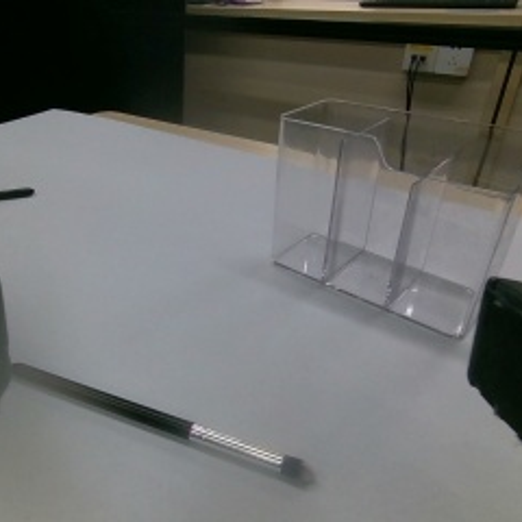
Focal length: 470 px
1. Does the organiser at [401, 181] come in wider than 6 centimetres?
yes
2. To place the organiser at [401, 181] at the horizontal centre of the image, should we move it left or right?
left
